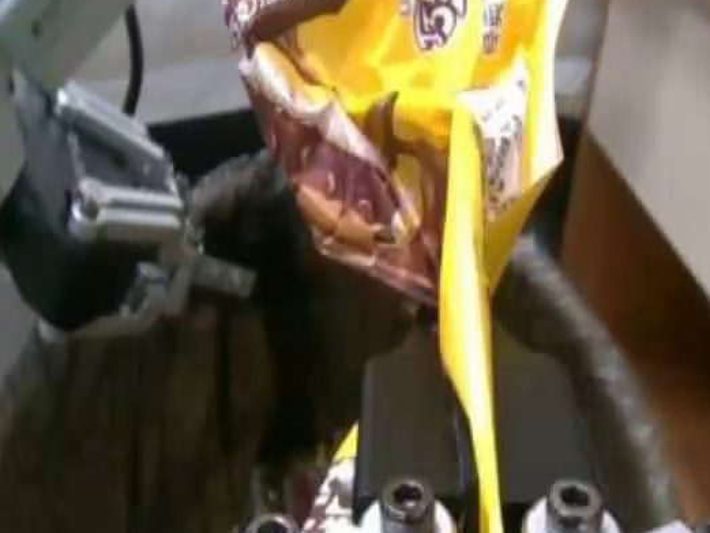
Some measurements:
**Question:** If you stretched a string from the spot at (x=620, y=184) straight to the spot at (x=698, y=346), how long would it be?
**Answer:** ~20.6cm.

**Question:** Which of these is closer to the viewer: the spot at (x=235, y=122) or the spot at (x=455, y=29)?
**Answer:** The spot at (x=455, y=29).

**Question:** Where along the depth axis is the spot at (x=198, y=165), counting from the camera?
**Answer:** ~64.0cm.

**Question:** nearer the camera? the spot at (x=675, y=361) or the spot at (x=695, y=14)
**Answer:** The spot at (x=695, y=14).

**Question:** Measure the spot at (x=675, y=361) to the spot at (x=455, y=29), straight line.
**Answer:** ~70.9cm.

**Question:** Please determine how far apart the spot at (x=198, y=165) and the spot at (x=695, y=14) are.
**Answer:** ~42.6cm.

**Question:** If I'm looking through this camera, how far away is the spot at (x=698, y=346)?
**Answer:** ~75.7cm.

